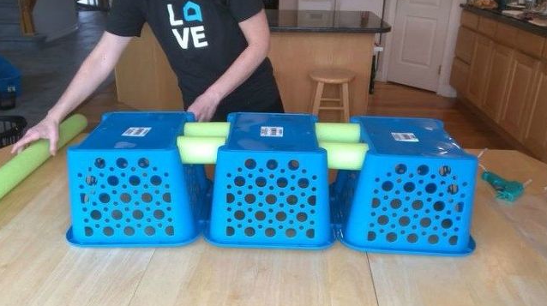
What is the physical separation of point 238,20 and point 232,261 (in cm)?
71

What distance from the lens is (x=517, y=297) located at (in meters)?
0.76

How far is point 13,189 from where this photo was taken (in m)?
1.07

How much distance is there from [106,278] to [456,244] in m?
0.63

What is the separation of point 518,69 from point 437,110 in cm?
113

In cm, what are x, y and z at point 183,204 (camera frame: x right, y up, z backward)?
(-17, -10, -86)

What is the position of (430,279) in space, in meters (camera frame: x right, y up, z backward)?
(0.27, -0.22, -0.80)

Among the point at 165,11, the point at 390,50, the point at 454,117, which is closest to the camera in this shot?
the point at 165,11

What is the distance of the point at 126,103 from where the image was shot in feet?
14.8

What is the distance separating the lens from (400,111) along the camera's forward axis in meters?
4.47

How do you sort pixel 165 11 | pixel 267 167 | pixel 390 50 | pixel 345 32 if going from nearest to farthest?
1. pixel 267 167
2. pixel 165 11
3. pixel 345 32
4. pixel 390 50

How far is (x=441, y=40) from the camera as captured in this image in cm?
496

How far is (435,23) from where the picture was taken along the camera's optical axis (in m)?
4.95

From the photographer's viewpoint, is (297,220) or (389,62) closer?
(297,220)

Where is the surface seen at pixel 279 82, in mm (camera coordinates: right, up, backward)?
(40, 516, -3421)

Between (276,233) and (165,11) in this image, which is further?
(165,11)

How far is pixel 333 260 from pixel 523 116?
3084 mm

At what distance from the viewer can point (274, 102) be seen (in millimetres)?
1618

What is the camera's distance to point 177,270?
814 mm

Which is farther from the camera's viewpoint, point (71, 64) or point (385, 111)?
point (71, 64)

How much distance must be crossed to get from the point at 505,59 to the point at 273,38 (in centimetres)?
186

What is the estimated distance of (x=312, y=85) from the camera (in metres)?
3.42

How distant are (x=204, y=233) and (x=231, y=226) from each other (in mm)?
66
